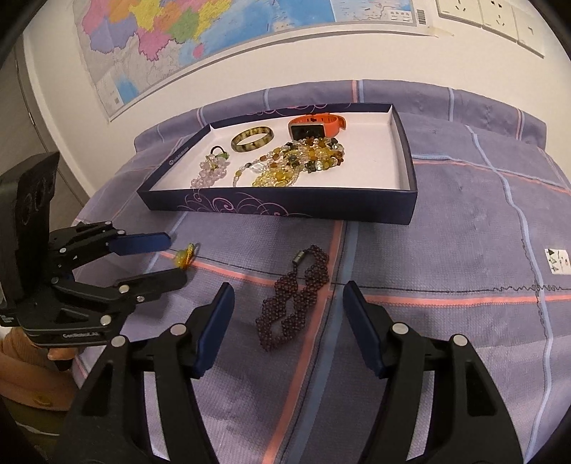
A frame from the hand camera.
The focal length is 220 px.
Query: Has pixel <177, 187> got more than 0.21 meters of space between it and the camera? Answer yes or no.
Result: Yes.
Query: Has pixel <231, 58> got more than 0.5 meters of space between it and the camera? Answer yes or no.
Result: No.
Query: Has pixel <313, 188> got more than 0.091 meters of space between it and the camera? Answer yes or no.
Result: Yes.
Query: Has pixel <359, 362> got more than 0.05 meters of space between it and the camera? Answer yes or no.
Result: Yes.
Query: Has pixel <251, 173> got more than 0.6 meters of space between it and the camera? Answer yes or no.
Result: No.
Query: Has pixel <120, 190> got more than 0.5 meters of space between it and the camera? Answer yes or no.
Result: No.
